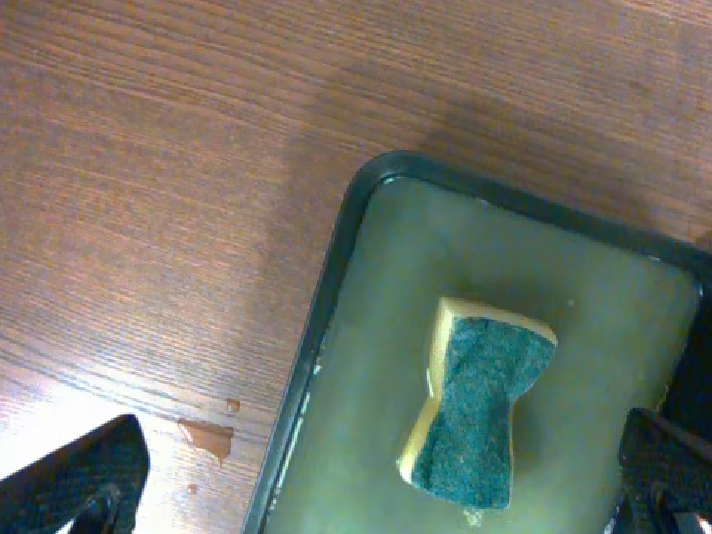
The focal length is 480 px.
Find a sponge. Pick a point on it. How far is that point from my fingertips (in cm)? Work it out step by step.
Where the fingertips would meet: pixel (382, 438), depth ≈ 9.5 cm
Sponge: pixel (493, 346), depth ≈ 21.7 cm
Ahead = object depth - fingertip depth = 21.7 - 9.5 = 12.2 cm
Right of the fingertips ≈ 4.9 cm
Down from the fingertips ≈ 0.2 cm
Distance = √(ahead² + right² + down²) = √(12.2² + 4.9² + 0.2²) = 13.1 cm
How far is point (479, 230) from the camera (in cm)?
23.9
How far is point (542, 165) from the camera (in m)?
0.240
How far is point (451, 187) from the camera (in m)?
0.233
